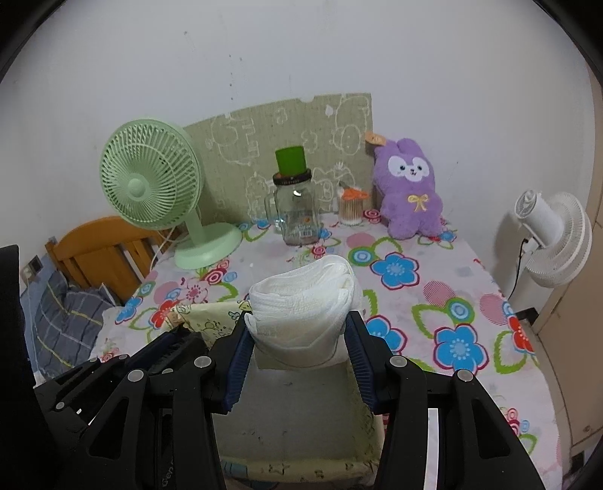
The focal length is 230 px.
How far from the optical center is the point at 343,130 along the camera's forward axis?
44.7 centimetres

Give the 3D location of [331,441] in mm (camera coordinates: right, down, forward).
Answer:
(30, 174, 169)

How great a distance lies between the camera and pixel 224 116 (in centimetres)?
43.5

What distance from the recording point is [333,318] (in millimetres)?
106

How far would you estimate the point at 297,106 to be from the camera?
0.421m

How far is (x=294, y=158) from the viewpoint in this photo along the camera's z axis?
371mm

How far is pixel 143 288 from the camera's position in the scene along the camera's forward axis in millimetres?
423

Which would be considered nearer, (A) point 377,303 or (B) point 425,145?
(A) point 377,303

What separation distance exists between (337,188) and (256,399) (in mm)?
466

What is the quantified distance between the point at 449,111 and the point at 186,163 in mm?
569

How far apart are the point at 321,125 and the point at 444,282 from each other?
395mm

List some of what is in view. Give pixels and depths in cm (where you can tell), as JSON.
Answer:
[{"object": "folded white cloth", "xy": [305, 305], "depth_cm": 10.8}, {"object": "white fan", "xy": [554, 234]}, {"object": "flowered table", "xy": [433, 301], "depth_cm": 28.8}]

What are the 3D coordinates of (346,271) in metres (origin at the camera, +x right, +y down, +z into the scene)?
(0.024, 0.007, 0.121)

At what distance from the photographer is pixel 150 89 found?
37.1 cm

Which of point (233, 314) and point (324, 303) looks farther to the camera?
point (233, 314)

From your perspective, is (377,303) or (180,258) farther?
(180,258)

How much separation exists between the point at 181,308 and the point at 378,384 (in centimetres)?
21.7

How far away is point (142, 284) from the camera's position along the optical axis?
0.437 meters
